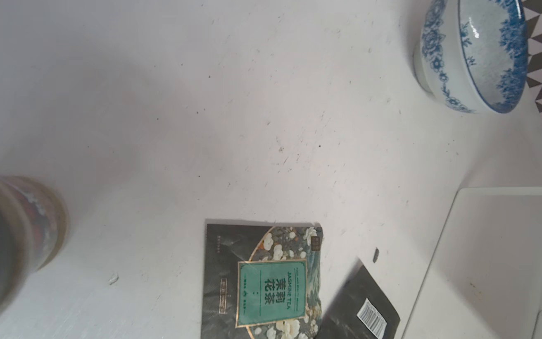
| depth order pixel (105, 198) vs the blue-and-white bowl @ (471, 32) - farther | the blue-and-white bowl @ (471, 32) |
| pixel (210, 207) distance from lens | 169 mm |
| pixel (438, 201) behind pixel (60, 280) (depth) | 164 mm |
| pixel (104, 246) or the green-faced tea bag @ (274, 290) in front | pixel (104, 246) |
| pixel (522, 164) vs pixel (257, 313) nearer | pixel (257, 313) |
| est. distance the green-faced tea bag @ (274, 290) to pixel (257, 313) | 18 mm |
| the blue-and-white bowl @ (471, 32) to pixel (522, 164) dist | 248 mm |
